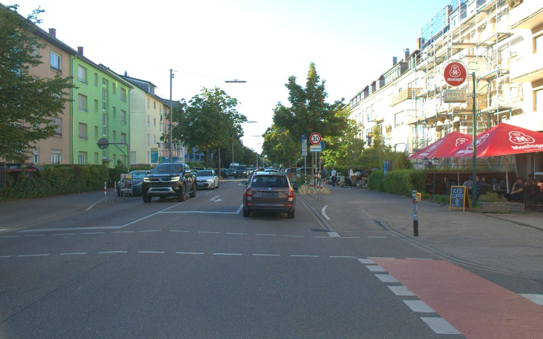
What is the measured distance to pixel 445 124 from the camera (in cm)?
3387

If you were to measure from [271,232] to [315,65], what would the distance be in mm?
18764

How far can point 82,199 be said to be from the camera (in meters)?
24.0

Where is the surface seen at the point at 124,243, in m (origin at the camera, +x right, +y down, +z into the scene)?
(-2.96, 1.43, 9.60)

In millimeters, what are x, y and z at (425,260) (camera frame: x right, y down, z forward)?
(2743, 1539, 8379)

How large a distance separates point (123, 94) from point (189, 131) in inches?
557

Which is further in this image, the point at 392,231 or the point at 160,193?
the point at 160,193

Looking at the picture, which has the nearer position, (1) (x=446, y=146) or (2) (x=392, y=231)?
(2) (x=392, y=231)

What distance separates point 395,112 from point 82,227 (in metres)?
39.6

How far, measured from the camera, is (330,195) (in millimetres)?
26685

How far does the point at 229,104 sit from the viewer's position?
185 feet

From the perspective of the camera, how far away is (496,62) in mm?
29519

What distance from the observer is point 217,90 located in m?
55.9

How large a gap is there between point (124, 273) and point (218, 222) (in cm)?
709

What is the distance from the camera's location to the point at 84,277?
6490 mm

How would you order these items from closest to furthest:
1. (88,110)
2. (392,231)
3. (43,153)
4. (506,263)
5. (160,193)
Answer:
1. (506,263)
2. (392,231)
3. (160,193)
4. (43,153)
5. (88,110)

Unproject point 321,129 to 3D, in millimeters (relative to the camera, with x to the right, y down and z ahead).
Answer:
(3021, -2304, 28317)

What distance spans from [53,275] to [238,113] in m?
51.3

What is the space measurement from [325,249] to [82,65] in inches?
1751

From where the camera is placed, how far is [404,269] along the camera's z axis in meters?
7.46

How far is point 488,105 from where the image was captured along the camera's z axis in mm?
29767

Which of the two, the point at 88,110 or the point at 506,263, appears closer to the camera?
the point at 506,263

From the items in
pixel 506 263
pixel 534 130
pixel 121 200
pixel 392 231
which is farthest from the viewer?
pixel 121 200
